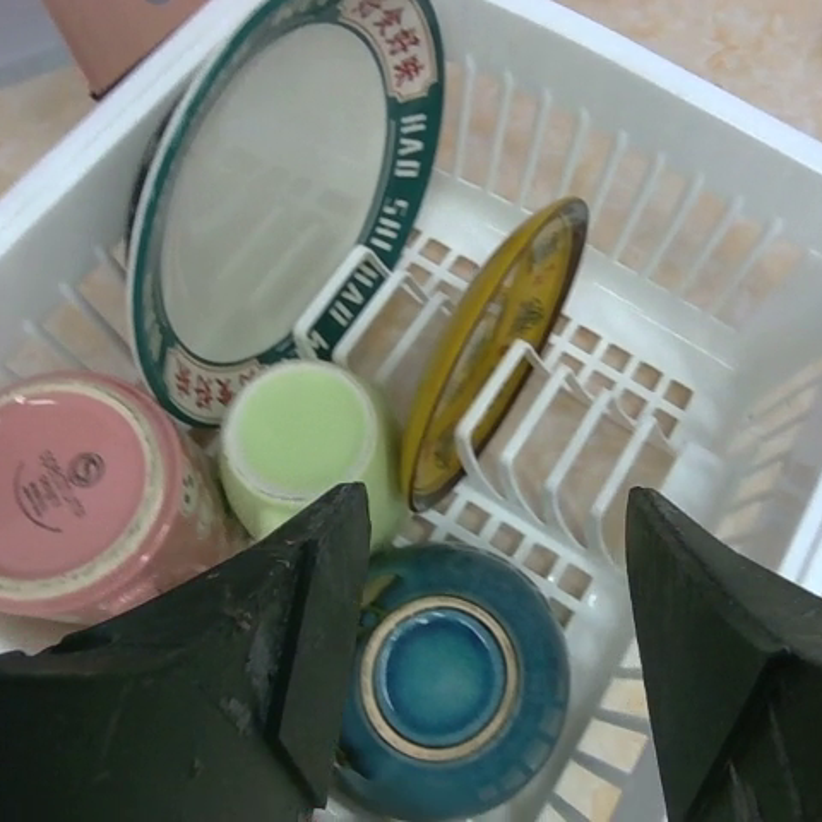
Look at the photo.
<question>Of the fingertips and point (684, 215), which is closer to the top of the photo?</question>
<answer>Point (684, 215) is closer to the top edge than the fingertips.</answer>
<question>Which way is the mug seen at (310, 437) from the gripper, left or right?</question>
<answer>Looks like left.</answer>
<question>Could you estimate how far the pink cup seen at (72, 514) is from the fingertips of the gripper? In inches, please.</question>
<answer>Distance is 6.8 inches.</answer>
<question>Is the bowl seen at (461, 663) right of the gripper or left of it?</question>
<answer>I'm going with left.</answer>
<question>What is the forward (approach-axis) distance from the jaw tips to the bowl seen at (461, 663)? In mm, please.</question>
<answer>Roughly 29 millimeters.</answer>
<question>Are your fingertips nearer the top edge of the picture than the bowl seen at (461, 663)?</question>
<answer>Yes.</answer>
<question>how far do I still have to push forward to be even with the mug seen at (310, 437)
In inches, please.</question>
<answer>3.5 inches from the fingertips.</answer>
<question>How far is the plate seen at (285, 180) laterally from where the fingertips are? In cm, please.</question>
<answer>From here, 8.8 centimeters left.</answer>
